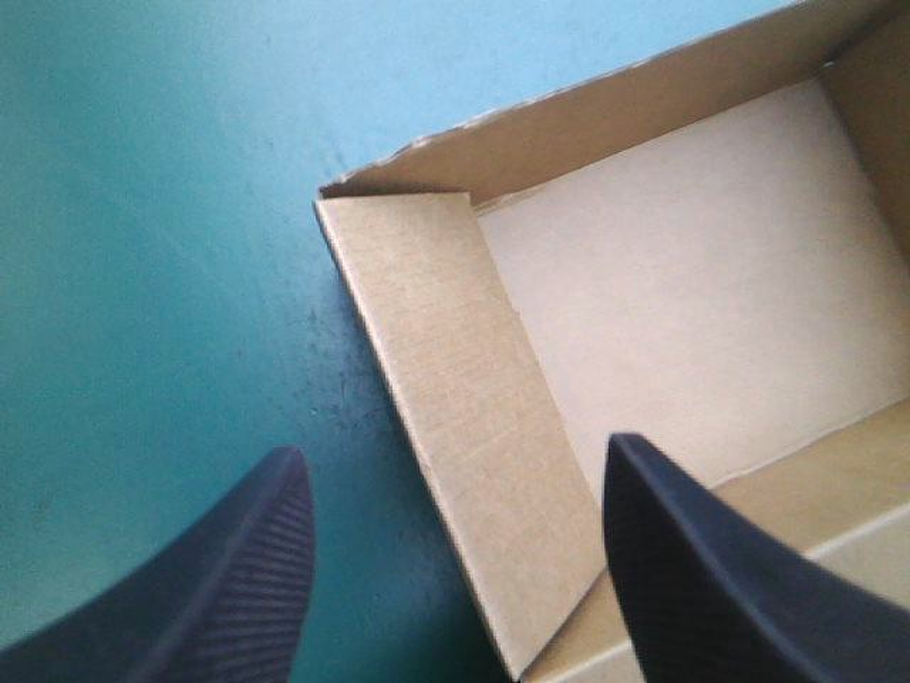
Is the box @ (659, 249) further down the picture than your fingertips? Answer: No.
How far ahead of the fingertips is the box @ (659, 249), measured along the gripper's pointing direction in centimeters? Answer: Around 26.3 cm to go.
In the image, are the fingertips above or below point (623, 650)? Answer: In the image, the fingertips are above point (623, 650).
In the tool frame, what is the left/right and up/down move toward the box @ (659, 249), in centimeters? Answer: It's 11.3 cm to the right and 3.4 cm down in the gripper's frame.
